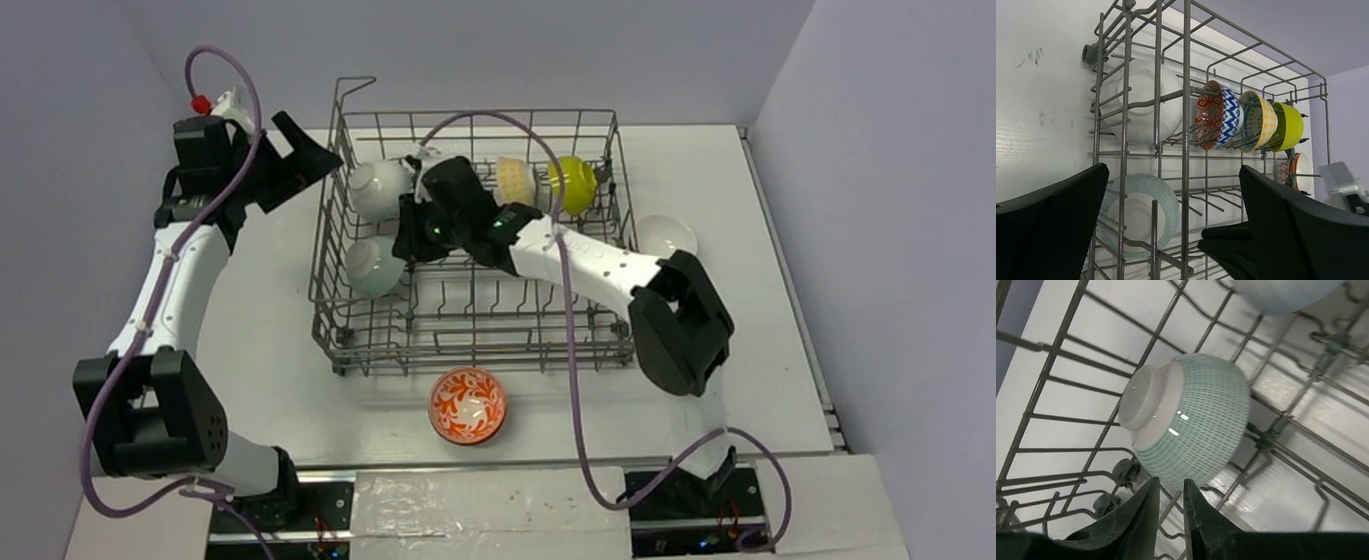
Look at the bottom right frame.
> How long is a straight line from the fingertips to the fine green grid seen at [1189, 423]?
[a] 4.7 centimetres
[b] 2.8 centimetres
a
